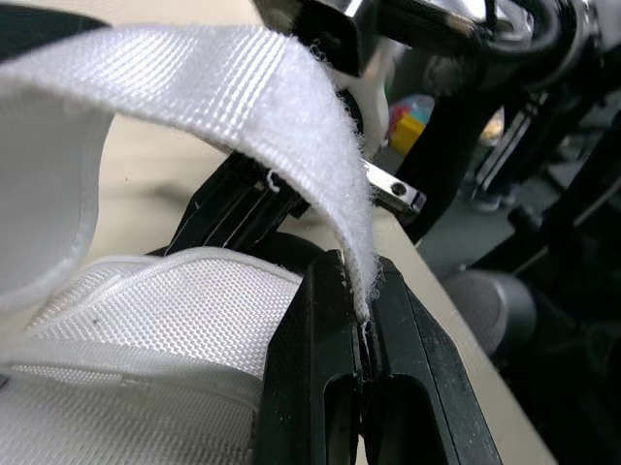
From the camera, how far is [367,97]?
0.150 metres

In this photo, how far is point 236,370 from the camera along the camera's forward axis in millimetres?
87

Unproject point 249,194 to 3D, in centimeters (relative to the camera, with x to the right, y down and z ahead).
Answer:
(-2.4, -1.5, 14.7)

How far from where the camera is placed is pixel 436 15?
0.350ft

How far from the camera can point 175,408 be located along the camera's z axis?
0.085m

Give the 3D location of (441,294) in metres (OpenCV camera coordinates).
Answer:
(0.071, 0.034, 0.208)

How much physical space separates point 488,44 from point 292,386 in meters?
0.109

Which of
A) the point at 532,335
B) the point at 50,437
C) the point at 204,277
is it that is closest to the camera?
the point at 50,437

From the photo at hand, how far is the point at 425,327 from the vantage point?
0.066 m

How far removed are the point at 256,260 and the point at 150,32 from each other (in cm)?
7.6

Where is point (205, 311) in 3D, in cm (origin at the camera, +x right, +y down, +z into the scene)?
(-2.7, 2.0, 9.8)

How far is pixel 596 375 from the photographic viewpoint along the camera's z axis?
0.292 metres

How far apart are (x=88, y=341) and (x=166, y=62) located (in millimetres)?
65

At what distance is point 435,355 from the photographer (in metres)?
0.062

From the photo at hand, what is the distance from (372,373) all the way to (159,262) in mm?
78

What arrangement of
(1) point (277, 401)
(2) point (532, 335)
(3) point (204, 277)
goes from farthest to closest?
(2) point (532, 335) > (3) point (204, 277) > (1) point (277, 401)

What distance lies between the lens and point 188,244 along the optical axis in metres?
0.139

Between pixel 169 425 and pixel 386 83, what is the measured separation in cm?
13.8

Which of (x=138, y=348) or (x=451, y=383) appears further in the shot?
(x=138, y=348)

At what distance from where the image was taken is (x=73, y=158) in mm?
78

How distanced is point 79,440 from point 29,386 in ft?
0.057

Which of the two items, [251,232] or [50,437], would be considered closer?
[50,437]

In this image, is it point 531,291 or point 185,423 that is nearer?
point 185,423
